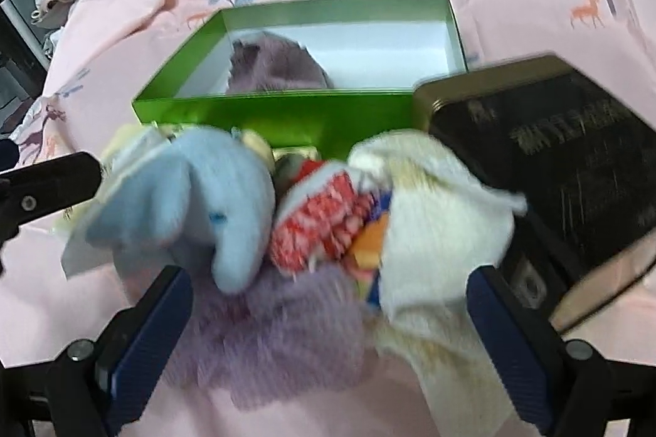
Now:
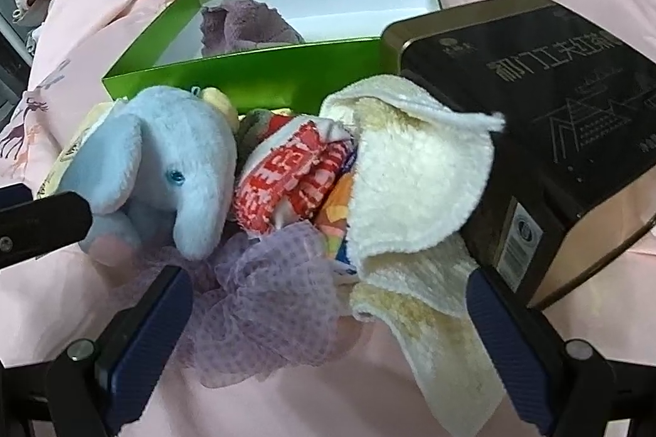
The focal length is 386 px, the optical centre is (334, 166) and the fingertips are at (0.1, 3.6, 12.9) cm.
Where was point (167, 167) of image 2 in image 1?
[212, 209]
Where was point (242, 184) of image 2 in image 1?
[279, 227]
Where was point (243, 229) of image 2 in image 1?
[277, 268]
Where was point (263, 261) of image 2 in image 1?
[296, 299]
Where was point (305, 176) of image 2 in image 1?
[338, 223]
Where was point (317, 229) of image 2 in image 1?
[347, 273]
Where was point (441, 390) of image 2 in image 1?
[450, 417]
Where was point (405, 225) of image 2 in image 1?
[431, 278]
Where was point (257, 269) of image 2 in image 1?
[290, 305]
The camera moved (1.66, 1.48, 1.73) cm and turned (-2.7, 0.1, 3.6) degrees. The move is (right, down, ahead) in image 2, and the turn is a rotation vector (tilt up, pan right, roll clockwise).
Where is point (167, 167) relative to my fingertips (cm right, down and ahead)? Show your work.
In image 1: (212, 209)
Lens distortion: too large to triangulate
Depth by eye ≈ 16.0 cm
Right of the camera ≈ -7.4 cm
Down from the camera ≈ 0.0 cm
From the fingertips = (right, down, depth) - fingertips = (-7.4, 0.0, 16.0) - (0.1, 3.6, 12.9) = (-7.5, -3.6, 3.1) cm
Between the fingers? no
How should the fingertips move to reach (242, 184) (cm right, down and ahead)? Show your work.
In image 1: (279, 227)
Lens distortion: small
Corrected for the turn = (279, 227) rotated by (2.7, -0.1, -3.6) degrees = (282, 212)
Disparity in x = 282 - 242 = 40 px
Pixels from centre = 282 - 334 = -52 px
Depth = (focal length × move right - pixels from centre × move ahead) / disparity = (386 × 1.66 - (-52) × 1.73) / 40 = (640.76 - (-89.96)) / 40 = 730.72 / 40 = 18.3 cm
Right of the camera = (x - centre x) × depth / focal length = (242 - 334) × 18.3 / 386 = -4.4 cm
Down from the camera = (y - centre y) × depth / focal length = (184 - 166) × 18.3 / 386 = 0.9 cm
From the fingertips = (right, down, depth) - fingertips = (-4.4, 0.9, 18.3) - (0.1, 3.6, 12.9) = (-4.5, -2.7, 5.4) cm
Between the fingers? no
